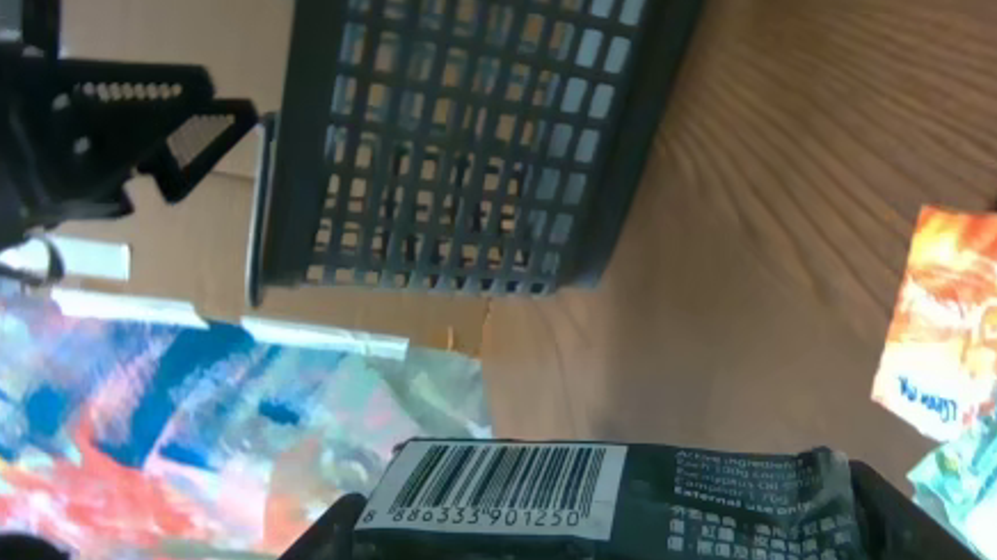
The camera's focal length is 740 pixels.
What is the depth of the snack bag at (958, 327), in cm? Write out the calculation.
Actual span ≈ 7.4 cm
Opposite edges: (930, 435), (990, 212)
Apparent span = sqrt((990 - 930)^2 + (435 - 212)^2) = 231 px
Depth = focal length * actual span / apparent span = 740 * 7.4 / 231 = 23.7 cm
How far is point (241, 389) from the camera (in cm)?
108.1
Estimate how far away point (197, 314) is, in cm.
100.0
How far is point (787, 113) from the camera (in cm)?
40.7
